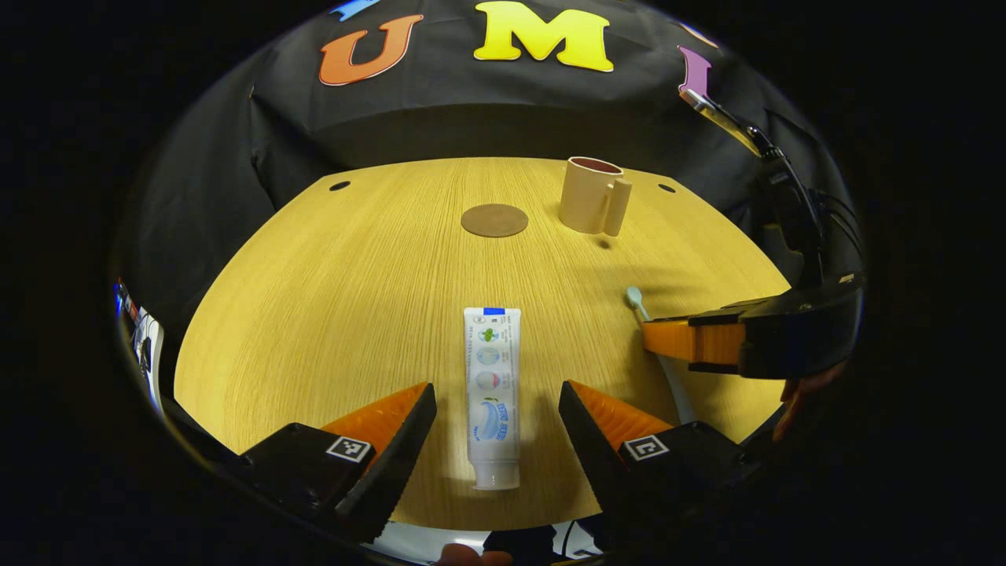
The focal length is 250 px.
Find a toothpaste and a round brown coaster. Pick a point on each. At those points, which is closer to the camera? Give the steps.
Toothpaste: pixel (483, 445), depth ≈ 12.0 cm
Round brown coaster: pixel (493, 221), depth ≈ 31.1 cm
Compare the depths: 12.0 < 31.1
Closer: toothpaste
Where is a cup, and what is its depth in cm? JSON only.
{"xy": [595, 187], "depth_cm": 25.0}
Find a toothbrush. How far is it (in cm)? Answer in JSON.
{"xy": [686, 413], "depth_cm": 14.0}
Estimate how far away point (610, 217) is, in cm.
25.2
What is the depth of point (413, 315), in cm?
20.8
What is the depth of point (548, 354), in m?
0.186
